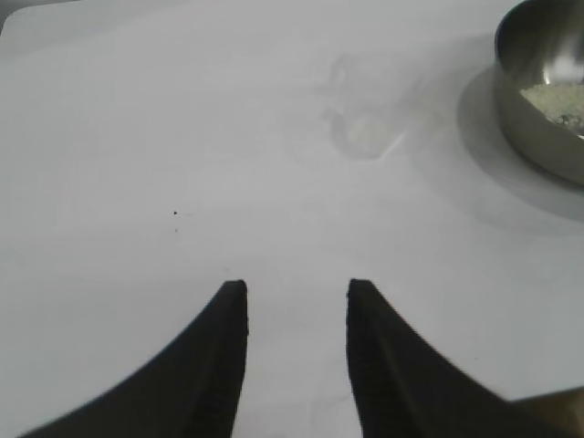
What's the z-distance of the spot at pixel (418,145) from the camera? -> The camera is 453 mm from the spot at pixel (418,145).
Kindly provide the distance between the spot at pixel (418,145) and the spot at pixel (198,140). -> Close to 212 mm.
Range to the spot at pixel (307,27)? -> 556 mm from the camera.
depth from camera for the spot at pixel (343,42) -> It's 541 mm away.
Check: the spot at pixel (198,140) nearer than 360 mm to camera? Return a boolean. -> false
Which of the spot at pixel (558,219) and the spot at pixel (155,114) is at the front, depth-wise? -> The spot at pixel (558,219).
